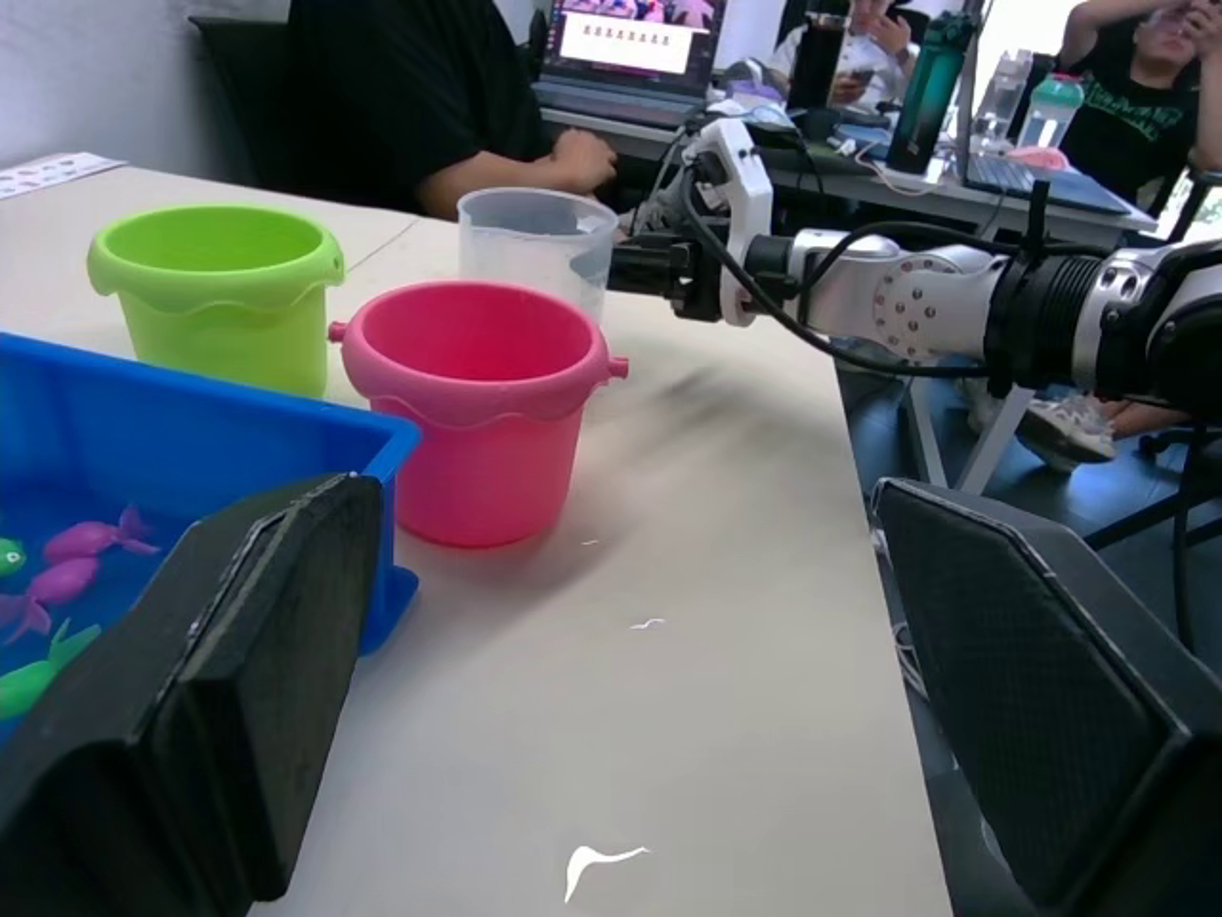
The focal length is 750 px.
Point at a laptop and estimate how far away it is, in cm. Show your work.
Location: (631, 62)
Opposite edges: (549, 39), (713, 68)
Span in the image = √((713 - 549)² + (68 - 39)²) = 167 px
Real span ≈ 31.0 cm
Depth = focal length · real span / span in the image = 750 · 31.0 / 167 = 139.2 cm
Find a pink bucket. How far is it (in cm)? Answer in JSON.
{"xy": [489, 453], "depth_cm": 27.9}
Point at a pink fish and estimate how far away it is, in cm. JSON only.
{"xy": [86, 539], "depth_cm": 27.1}
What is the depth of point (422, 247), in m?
0.614
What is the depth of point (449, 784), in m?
0.222
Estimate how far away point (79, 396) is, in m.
0.276
